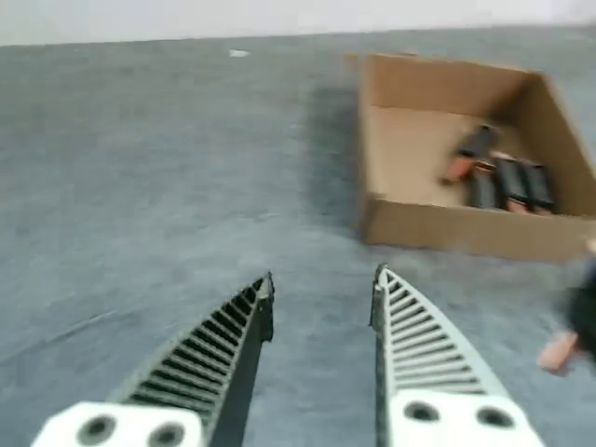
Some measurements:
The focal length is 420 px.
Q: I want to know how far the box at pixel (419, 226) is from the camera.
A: 25.9 cm
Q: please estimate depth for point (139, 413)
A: 7.4 cm
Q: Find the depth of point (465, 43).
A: 46.5 cm
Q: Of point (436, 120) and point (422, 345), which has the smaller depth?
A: point (422, 345)
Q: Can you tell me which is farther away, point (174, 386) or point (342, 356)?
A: point (342, 356)
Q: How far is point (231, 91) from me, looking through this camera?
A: 39.2 cm
